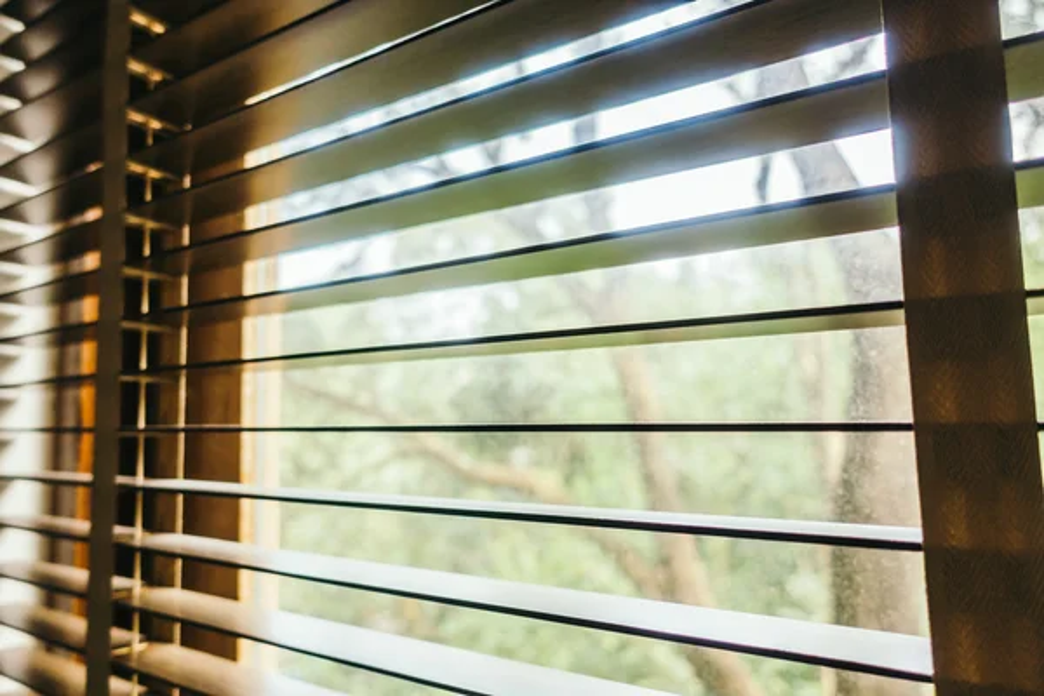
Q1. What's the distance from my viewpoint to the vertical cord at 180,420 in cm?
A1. 79.8 cm or so.

